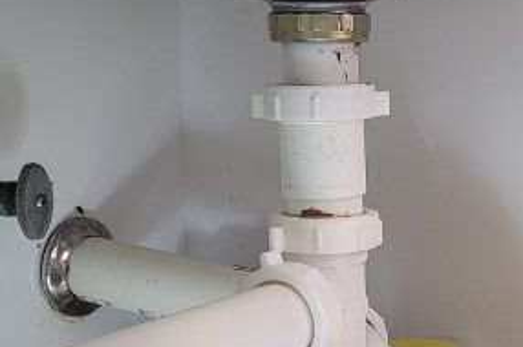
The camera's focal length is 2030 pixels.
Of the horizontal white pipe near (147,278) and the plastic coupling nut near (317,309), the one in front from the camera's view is the plastic coupling nut.
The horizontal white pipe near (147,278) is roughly four centimetres across.
